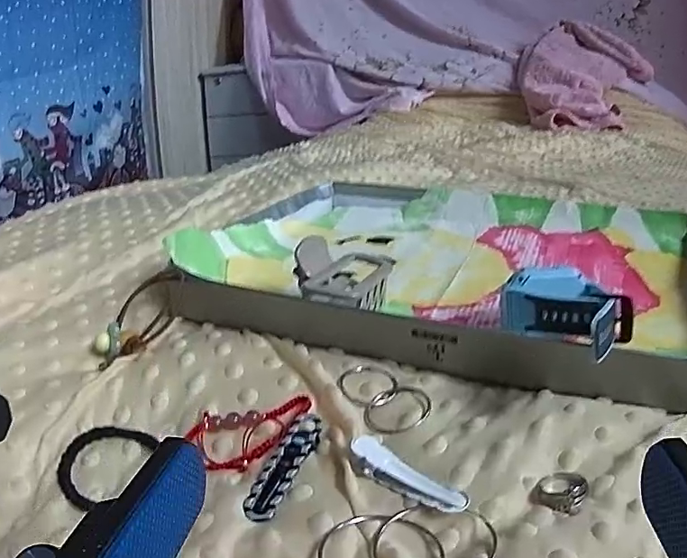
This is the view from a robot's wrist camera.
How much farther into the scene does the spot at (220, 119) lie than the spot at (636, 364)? 1.367 m
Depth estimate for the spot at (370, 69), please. 1.410 m
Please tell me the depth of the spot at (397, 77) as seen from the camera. 1.386 m
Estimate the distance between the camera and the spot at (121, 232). 0.464 m
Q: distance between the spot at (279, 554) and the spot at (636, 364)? 0.178 m
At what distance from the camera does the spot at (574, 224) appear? 0.445 m
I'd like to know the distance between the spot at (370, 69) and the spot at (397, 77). 0.078 m
